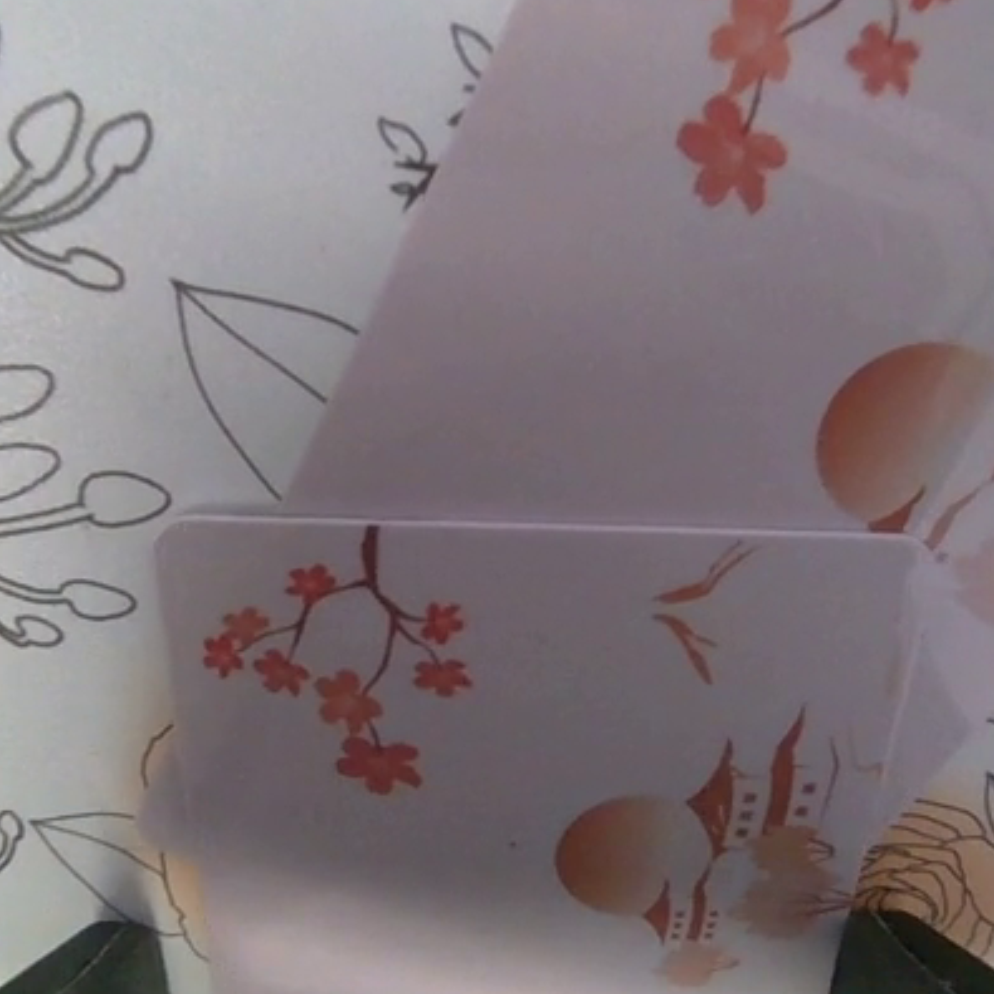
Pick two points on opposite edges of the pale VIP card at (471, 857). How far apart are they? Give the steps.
Real size: about 5.6 cm
Edges: (179, 850), (853, 868)
Apparent size = sqrt((853 - 179)^2 + (868 - 850)^2) = 674 px
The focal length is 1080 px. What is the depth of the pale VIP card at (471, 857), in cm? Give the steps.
Depth = focal length * real size / apparent size = 1080 * 5.6 / 674 = 9.0 cm
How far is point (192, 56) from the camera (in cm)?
6.0
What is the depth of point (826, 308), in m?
0.067
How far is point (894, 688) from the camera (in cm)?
8.0
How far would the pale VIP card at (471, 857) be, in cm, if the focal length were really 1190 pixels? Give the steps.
Depth = focal length * real size / apparent size = 1190 * 5.6 / 674 = 9.9 cm
